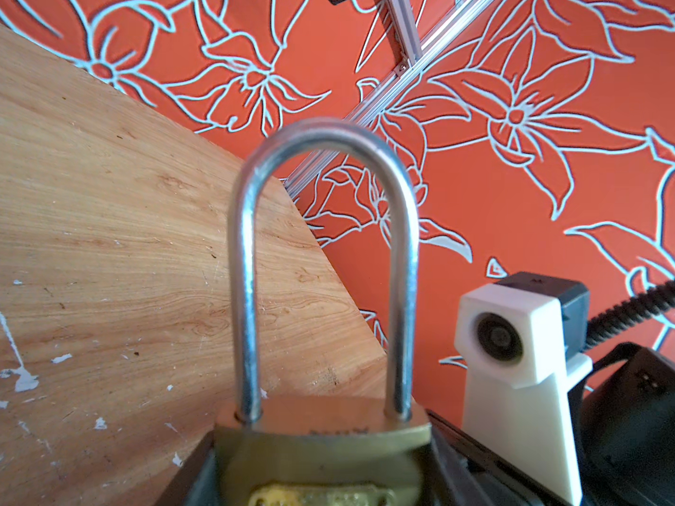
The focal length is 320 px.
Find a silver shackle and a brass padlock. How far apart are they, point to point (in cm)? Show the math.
Silver shackle: at (312, 133), depth ≈ 7.0 cm
Brass padlock: at (321, 479), depth ≈ 7.8 cm
Offset in the image plane ≈ 7.6 cm
Depth offset = 7.8 - 7.0 = 0.8 cm
Straight-line distance = √(offset in the image plane² + depth offset²) = √(7.6² + 0.8²) = 7.6 cm
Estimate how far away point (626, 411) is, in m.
0.160
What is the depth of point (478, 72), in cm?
66.3
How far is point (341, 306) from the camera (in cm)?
59.7
